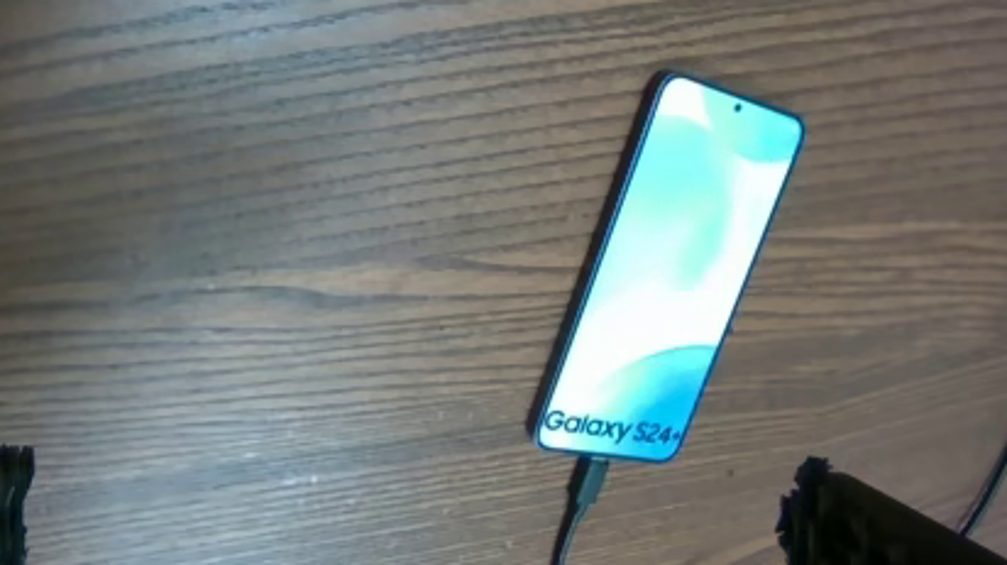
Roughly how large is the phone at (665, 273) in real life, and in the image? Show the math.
True span ≈ 15.6 cm
Opposite edges: (596, 454), (734, 93)
Span in pixels = sqrt((734 - 596)^2 + (454 - 93)^2) = 386 px
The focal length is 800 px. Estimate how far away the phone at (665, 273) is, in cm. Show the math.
Distance from the camera = focal length * true span / span in pixels = 800 * 15.6 / 386 = 32.3 cm
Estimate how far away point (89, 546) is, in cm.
27.6
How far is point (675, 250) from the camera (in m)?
0.316
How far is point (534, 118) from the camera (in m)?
0.288
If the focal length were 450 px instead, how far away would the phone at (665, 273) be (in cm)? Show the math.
Distance from the camera = focal length * true span / span in pixels = 450 * 15.6 / 386 = 18.2 cm
